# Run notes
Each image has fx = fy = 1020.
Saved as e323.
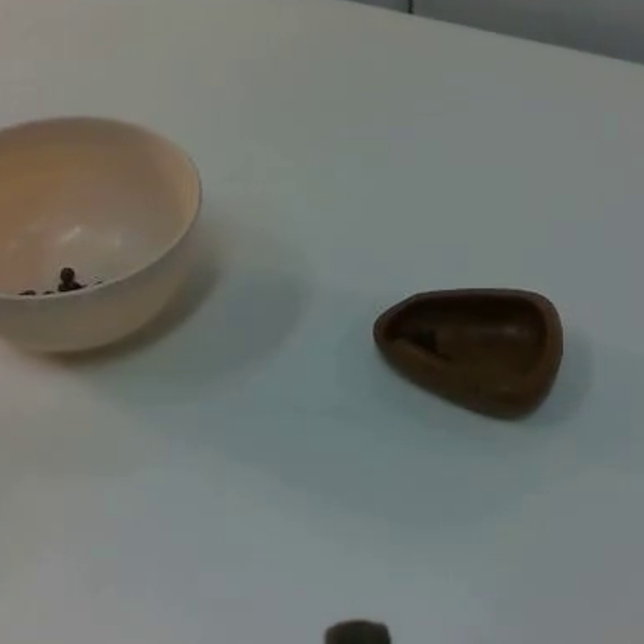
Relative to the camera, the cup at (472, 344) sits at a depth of 52.4 centimetres.
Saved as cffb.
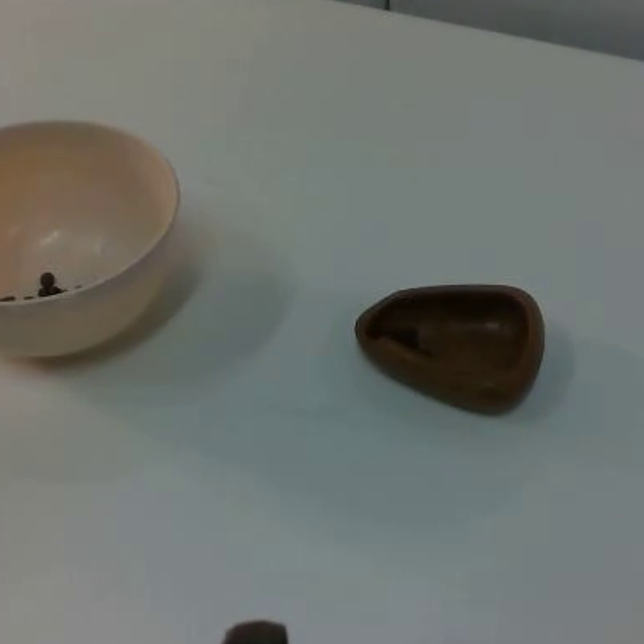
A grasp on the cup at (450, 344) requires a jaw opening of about 8.9 centimetres.
